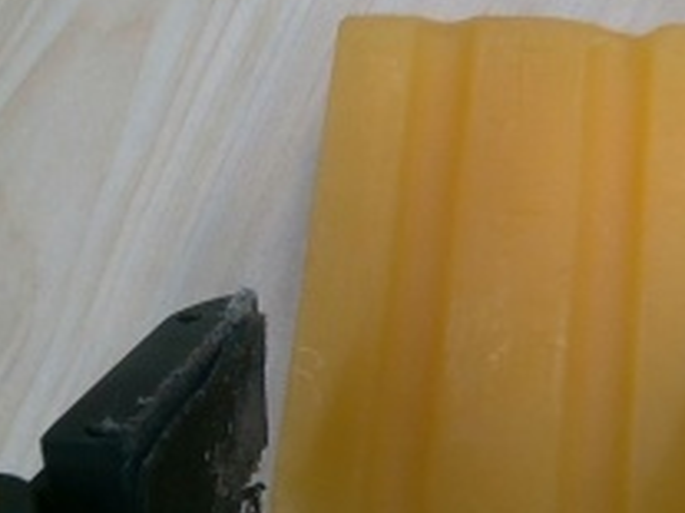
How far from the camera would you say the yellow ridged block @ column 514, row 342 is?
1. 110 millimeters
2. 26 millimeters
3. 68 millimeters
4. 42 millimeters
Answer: 1
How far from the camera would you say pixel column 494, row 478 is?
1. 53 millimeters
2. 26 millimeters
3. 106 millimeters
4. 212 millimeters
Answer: 3
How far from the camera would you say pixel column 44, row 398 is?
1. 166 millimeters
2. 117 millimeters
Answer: 1
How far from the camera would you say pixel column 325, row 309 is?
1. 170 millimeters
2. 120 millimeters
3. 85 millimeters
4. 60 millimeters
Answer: 2
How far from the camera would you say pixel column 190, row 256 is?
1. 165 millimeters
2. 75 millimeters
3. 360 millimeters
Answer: 1
